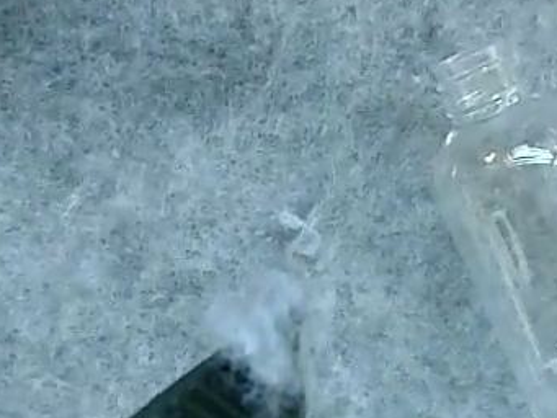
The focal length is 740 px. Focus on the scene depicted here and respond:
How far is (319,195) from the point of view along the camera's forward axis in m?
0.19

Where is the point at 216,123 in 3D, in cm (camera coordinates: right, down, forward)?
(-1.5, -2.1, 18.6)

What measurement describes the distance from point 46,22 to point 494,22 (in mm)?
110

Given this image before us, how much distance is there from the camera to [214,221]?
7.47 inches

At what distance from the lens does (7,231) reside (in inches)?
7.34

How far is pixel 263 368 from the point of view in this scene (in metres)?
0.12

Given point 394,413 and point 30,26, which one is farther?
point 394,413

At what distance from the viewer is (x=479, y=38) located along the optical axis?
188 mm

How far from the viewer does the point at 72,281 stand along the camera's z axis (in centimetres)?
18.9

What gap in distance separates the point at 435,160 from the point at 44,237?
0.10 metres

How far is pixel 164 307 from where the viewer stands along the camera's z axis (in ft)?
0.63

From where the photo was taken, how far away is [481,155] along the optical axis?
192 millimetres

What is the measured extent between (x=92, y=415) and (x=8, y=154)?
69 millimetres

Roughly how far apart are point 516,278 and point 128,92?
0.11 metres

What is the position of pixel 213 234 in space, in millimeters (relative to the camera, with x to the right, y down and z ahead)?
(-17, 7, 190)

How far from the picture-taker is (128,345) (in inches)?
7.58

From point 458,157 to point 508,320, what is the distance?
0.05 metres

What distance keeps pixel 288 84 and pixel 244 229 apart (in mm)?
39

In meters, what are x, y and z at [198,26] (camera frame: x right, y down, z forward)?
(-0.019, -0.044, 0.183)
